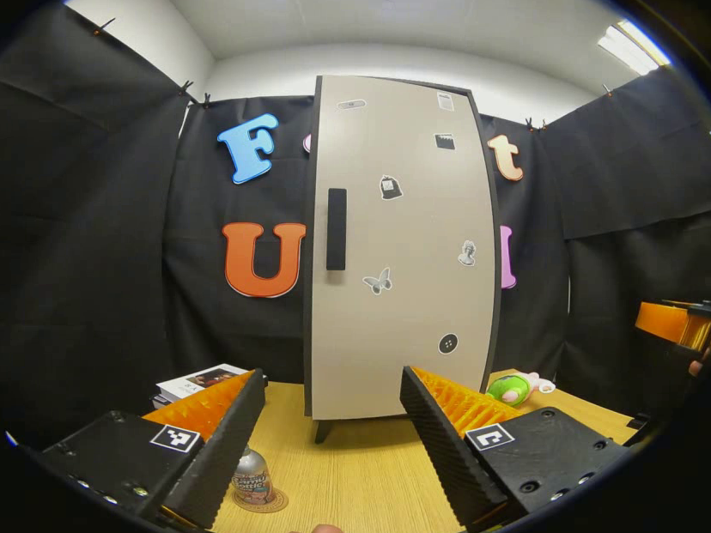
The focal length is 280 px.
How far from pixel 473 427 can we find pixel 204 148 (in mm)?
1234

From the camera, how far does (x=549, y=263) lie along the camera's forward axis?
974 mm

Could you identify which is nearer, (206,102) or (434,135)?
(434,135)

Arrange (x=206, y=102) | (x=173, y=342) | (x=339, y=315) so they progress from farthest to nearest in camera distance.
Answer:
1. (x=206, y=102)
2. (x=173, y=342)
3. (x=339, y=315)

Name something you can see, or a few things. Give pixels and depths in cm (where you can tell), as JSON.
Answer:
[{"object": "dark handle", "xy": [336, 228], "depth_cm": 44.7}, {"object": "round coaster", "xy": [271, 506]}, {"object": "green plush toy", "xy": [511, 386], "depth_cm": 53.8}, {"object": "wooden table", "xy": [349, 477]}, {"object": "tall beige cabinet", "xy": [401, 258], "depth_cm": 46.6}]

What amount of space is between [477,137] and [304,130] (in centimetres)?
76.2

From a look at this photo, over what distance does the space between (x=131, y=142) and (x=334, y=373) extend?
103.1 cm

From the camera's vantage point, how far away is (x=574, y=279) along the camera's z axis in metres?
0.909

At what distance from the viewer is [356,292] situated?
45.4cm

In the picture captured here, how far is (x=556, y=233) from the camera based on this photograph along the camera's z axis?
38.82 inches

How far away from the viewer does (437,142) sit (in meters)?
0.483

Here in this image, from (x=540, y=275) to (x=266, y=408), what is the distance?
1142mm

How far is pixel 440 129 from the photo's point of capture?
485mm

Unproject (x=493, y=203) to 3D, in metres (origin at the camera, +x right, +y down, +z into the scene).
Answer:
(0.278, -0.138, 0.488)

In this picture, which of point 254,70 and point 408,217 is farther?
point 254,70

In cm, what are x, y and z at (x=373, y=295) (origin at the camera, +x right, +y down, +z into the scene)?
(3.0, 5.6, 45.7)

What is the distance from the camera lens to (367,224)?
1.511ft

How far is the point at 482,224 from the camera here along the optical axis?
0.486 metres
